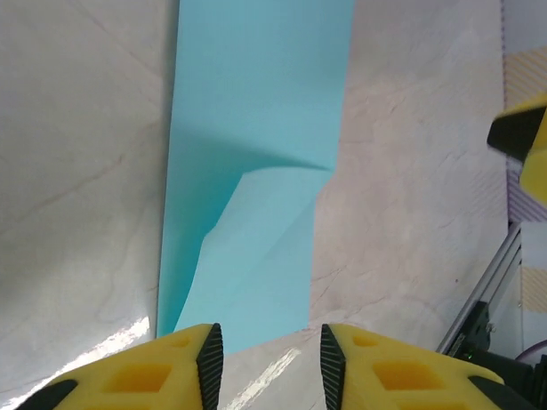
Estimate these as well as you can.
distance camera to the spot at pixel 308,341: 20.5 centimeters
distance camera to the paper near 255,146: 16.9 centimeters
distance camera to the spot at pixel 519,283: 59.8 centimeters
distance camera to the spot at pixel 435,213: 32.6 centimeters
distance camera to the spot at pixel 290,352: 19.5 centimeters
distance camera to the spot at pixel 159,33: 13.2 centimeters
